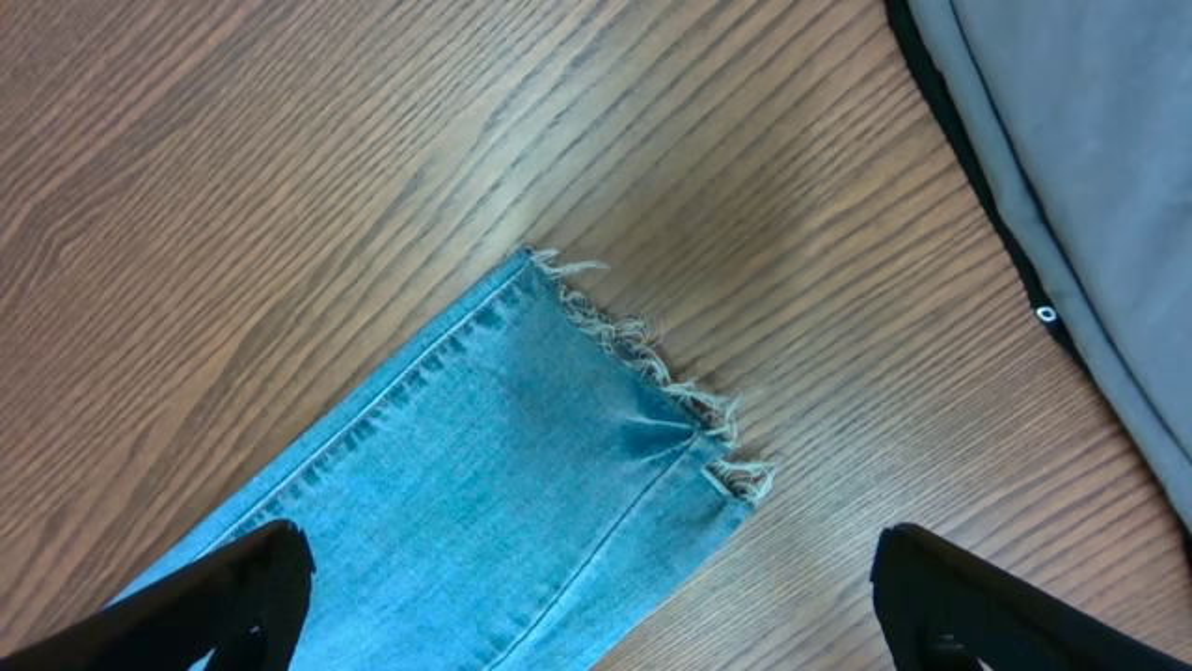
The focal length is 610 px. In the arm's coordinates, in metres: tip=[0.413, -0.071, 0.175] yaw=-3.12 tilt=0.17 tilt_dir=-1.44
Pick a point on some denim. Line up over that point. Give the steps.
Denim: at (507, 500)
Spot straight below the gripper: (600, 305)
Gap right in the image ~ -0.045 m
Gap up in the image ~ -0.096 m
Image right, in the arm's axes = (cos(yaw), sin(yaw)) = (cos(-3.12), sin(-3.12)) = (-1.000, -0.022)
Image up, in the arm's axes = (-sin(yaw), cos(yaw)) = (0.022, -1.000)
Move = gap right * image right + gap up * image up = -0.045 * (-1.000, -0.022) + (-0.096) * (0.022, -1.000) = (0.043, 0.097) m
New position = tip + move = (0.413, -0.071) + (0.043, 0.097) = (0.456, 0.026) m
Length of the move = sqrt(0.043**2 + 0.097**2) = 0.106 m
Lined up before the move (within 0.02 m)? 0.106 >= 0.02, so no
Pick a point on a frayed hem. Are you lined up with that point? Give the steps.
Frayed hem: at (626, 338)
Spot straight below the gripper: (600, 305)
Gap right in the image ~ 0.012 m
Gap up in the image ~ -0.014 m
Image right, in the arm's axes = (cos(yaw), sin(yaw)) = (cos(-3.12), sin(-3.12)) = (-1.000, -0.022)
Image up, in the arm's axes = (-sin(yaw), cos(yaw)) = (0.022, -1.000)
Move = gap right * image right + gap up * image up = 0.012 * (-1.000, -0.022) + (-0.014) * (0.022, -1.000) = (-0.012, 0.014) m
New position = tip + move = (0.413, -0.071) + (-0.012, 0.014) = (0.401, -0.057) m
Length of the move = sqrt((-0.012)**2 + 0.014**2) = 0.018 m
Lined up (within 0.02 m)? 0.018 < 0.02, so yes
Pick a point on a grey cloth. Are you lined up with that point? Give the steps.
Grey cloth: at (1066, 71)
Spot straight below the gripper: (600, 305)
Gap right in the image ~ 0.178 m
Gap up in the image ~ 0.096 m
Image right, in the arm's axes = (cos(yaw), sin(yaw)) = (cos(-3.12), sin(-3.12)) = (-1.000, -0.022)
Image up, in the arm's axes = (-sin(yaw), cos(yaw)) = (0.022, -1.000)
Move = gap right * image right + gap up * image up = 0.178 * (-1.000, -0.022) + 0.096 * (0.022, -1.000) = (-0.176, -0.100) m
New position = tip + move = (0.413, -0.071) + (-0.176, -0.100) = (0.237, -0.171) m
Length of the move = sqrt((-0.176)**2 + (-0.100)**2) = 0.202 m
Lined up (within 0.02 m)? 0.202 >= 0.02, so no
